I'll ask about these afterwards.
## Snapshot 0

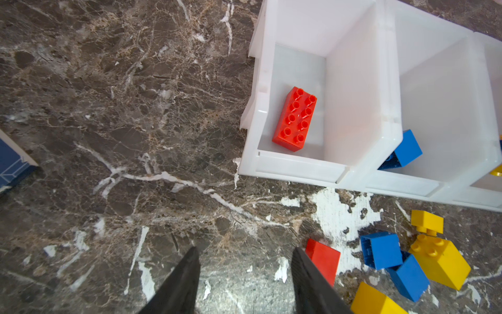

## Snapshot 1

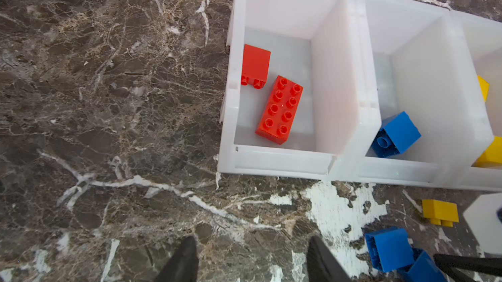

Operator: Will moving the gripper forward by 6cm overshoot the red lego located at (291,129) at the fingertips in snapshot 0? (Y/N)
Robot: N.
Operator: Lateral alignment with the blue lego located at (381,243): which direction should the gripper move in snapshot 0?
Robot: right
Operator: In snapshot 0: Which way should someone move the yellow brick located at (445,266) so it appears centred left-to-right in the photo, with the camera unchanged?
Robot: left
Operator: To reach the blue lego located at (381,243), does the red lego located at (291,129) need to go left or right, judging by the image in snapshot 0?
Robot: right
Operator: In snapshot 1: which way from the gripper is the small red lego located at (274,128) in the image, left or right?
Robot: right
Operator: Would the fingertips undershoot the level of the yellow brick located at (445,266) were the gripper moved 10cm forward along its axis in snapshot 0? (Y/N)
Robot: N.
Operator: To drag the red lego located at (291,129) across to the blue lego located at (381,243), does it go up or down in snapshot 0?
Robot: down
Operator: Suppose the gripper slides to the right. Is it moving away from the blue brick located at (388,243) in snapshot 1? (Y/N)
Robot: N.
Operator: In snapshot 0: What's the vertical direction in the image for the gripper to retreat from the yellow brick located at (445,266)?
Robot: up
